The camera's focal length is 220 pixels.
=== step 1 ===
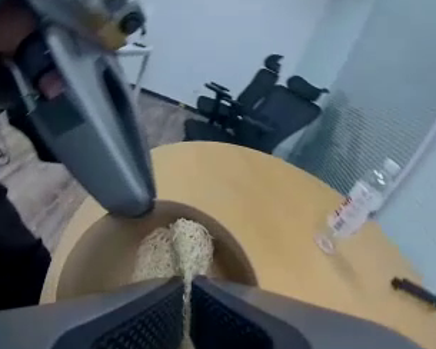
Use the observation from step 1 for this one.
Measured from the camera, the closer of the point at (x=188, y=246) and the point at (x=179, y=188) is the point at (x=188, y=246).
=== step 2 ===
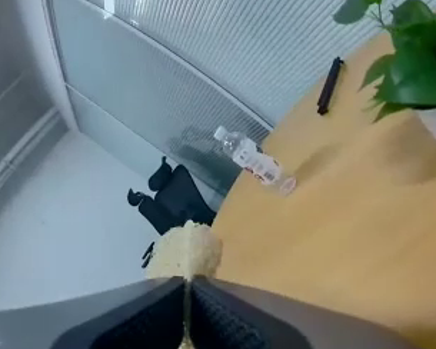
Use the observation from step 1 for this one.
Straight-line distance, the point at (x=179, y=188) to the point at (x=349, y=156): 136 centimeters.
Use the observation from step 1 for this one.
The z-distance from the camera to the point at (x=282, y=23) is 252 centimeters.
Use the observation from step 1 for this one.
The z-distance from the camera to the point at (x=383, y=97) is 118 centimeters.
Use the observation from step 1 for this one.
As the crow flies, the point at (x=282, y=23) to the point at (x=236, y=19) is 62 centimeters.
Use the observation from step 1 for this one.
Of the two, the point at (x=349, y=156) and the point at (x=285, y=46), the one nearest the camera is the point at (x=349, y=156).
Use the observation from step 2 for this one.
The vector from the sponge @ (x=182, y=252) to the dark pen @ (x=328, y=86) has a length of 70 centimeters.
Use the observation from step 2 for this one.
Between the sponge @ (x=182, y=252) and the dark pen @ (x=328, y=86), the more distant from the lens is the dark pen.
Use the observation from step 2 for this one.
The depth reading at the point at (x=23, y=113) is 237 centimeters.
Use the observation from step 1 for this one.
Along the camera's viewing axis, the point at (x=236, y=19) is 251 centimeters out.
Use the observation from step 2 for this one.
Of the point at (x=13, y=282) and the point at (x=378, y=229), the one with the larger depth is the point at (x=13, y=282).
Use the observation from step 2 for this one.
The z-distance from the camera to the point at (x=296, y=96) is 96 centimeters.
